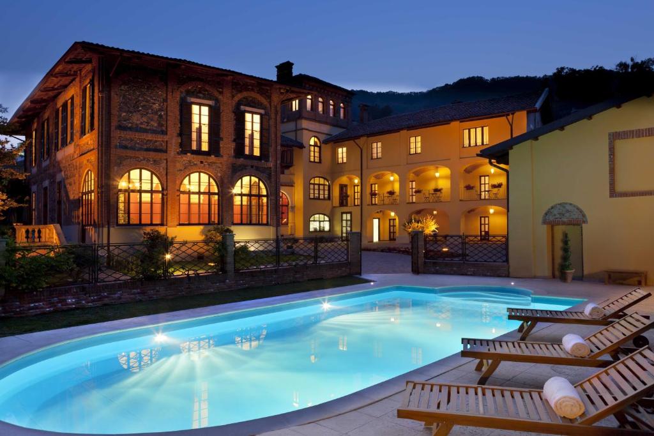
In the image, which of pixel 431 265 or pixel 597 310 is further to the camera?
pixel 431 265

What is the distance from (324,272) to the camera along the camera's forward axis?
1505 cm

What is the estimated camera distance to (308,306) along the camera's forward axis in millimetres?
11133

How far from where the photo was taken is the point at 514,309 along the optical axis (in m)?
7.27

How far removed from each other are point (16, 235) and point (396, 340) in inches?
735

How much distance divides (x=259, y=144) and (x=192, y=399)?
53.0 ft

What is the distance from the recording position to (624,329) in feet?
16.5

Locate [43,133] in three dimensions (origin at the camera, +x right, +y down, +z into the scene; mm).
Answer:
(-15575, -4625, 24172)

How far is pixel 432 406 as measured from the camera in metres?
3.28

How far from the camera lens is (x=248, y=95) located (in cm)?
2003

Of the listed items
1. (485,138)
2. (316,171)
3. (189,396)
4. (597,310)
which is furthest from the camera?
(316,171)

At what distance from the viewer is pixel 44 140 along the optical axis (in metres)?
23.8

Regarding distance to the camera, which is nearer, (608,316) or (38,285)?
(608,316)

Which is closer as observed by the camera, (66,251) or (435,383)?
(435,383)

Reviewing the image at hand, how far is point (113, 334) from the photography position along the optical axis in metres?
7.72

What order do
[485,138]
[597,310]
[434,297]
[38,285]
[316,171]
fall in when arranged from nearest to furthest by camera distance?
[597,310] < [38,285] < [434,297] < [485,138] < [316,171]

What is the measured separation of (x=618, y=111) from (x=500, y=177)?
13672 millimetres

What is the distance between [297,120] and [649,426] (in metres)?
31.0

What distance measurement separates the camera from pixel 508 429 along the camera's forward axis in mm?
3082

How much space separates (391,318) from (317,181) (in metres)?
23.6

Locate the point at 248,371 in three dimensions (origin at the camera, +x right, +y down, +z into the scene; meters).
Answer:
(-1.19, 2.32, 6.65)

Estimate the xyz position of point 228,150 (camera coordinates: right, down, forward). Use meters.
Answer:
(-4.32, -2.95, 19.41)

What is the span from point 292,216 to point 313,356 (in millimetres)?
25079
